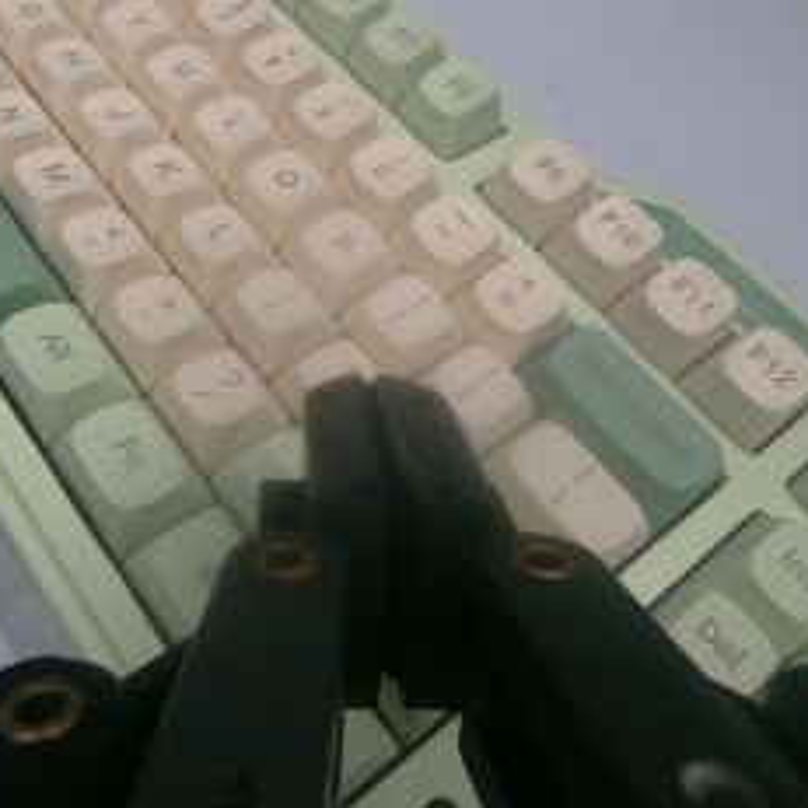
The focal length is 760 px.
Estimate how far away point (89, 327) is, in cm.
13.1
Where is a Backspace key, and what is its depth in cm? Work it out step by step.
Position in the image: (620, 428)
Edges: (553, 348), (697, 496)
Span in pixels = √((697 − 553)² + (496 − 348)²) = 206 px
Actual span ≈ 3.4 cm
Distance = focal length × actual span ÷ span in pixels = 760 × 3.4 ÷ 206 = 12.5 cm
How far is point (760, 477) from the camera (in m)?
0.135
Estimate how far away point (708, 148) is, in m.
0.231
